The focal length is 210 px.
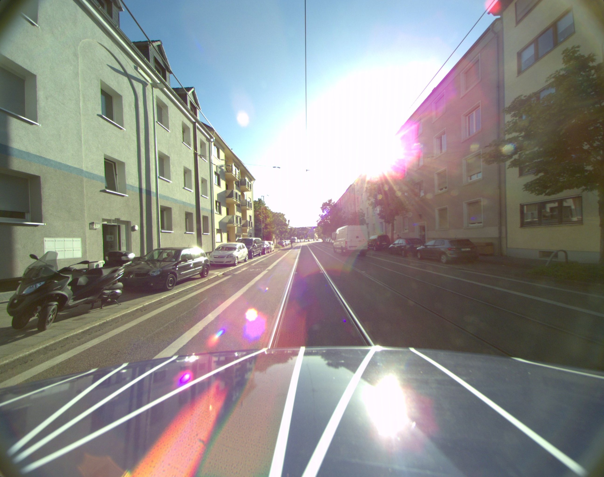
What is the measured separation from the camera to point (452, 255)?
1155 centimetres

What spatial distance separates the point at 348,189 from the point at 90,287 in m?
53.2

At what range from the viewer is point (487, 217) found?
44.4ft

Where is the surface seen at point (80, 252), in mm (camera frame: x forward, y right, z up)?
(7637, -8032, -427)

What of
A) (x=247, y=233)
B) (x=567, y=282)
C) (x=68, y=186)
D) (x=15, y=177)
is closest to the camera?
(x=15, y=177)

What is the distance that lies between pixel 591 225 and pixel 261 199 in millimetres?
47045

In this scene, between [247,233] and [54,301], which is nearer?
[54,301]

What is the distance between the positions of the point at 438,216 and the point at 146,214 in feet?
70.1

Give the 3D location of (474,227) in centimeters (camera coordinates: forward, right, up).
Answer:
(1459, 1176, 90)

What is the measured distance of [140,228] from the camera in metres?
10.5

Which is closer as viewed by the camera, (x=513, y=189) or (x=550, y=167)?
(x=550, y=167)

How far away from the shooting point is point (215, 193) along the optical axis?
2013 cm

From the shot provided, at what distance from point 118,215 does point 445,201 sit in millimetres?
21543

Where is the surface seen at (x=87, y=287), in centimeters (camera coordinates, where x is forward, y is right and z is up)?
(481, -489, -105)

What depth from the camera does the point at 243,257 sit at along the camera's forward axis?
15.3m

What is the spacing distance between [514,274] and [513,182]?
20.0ft

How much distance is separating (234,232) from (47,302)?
22.1 meters

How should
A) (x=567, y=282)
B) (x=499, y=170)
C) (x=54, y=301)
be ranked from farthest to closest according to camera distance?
(x=499, y=170) > (x=567, y=282) > (x=54, y=301)

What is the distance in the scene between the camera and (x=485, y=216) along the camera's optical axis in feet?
44.8

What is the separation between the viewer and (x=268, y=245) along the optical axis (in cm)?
2503

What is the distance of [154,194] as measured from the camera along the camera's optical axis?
1143 centimetres

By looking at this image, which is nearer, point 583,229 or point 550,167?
point 550,167

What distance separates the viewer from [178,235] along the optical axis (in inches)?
538
